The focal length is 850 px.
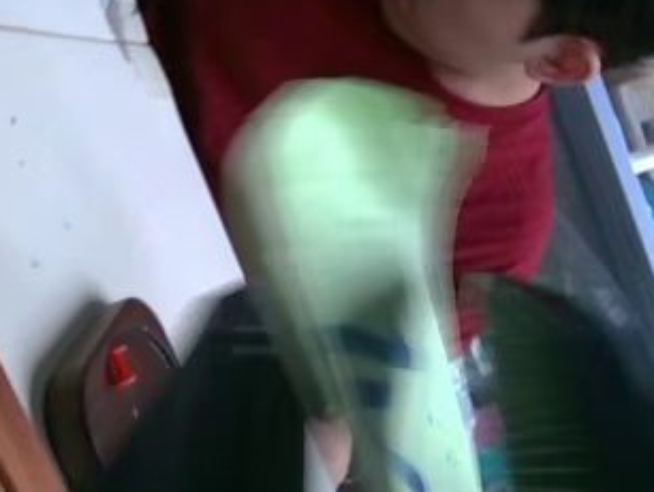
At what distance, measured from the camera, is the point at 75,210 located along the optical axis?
1.091ft

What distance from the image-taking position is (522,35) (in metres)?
0.602

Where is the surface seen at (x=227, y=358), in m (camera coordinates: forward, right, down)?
(0.076, -0.009, 0.010)

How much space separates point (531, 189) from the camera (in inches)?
29.49

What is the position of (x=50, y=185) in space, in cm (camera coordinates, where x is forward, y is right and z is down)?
(31.9, -10.6, -2.3)

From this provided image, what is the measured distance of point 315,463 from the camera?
70mm

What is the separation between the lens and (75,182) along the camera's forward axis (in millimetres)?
343

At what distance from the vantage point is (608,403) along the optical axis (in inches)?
2.99

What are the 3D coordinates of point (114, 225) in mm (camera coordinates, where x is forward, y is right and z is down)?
(368, -94, -9)

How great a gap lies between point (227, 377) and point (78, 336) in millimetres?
238

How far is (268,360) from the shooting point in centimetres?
7.6

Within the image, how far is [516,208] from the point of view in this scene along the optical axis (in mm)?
747

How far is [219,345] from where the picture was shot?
3.03 inches
